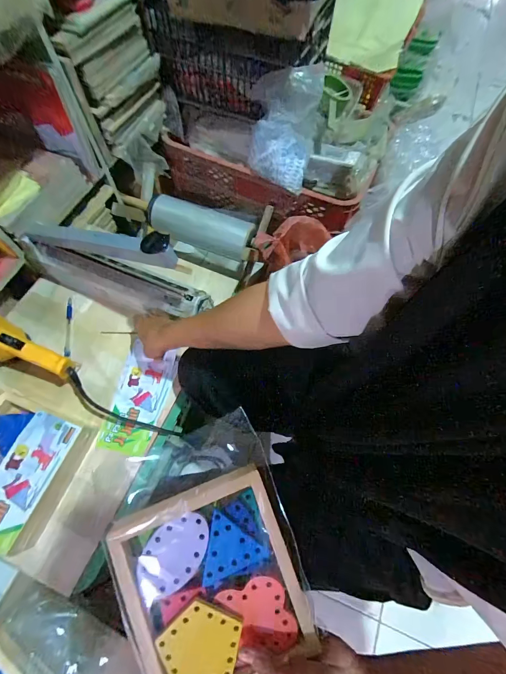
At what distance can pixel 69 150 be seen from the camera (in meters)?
0.68

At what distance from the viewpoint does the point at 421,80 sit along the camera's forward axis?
1.24 metres

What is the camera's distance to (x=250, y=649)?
0.30 metres

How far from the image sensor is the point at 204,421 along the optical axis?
0.67 m

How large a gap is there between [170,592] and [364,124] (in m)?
1.09

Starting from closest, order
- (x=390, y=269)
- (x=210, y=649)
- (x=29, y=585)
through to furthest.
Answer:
(x=390, y=269) → (x=210, y=649) → (x=29, y=585)

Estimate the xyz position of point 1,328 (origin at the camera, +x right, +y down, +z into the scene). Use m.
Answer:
(-0.420, -0.014, 0.515)

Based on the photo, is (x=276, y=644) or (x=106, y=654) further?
(x=106, y=654)

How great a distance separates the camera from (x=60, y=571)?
1.525ft

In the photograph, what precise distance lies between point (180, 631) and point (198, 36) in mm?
1105

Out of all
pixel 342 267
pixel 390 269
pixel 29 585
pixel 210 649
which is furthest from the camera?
pixel 29 585

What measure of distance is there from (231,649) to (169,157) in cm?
105.8

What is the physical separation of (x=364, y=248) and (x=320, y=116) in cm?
72.5

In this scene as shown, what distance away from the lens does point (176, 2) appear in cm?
67.4

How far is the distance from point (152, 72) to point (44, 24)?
0.30 m

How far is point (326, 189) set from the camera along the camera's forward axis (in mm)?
861

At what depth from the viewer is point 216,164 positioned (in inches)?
34.72

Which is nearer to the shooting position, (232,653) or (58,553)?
(232,653)

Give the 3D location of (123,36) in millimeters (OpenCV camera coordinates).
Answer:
(-275, -637, 653)

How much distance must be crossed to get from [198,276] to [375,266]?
49.5 cm

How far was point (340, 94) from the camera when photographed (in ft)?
2.60

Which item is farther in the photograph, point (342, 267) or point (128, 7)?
point (128, 7)

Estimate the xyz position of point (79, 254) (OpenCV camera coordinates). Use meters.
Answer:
(-0.337, -0.160, 0.598)
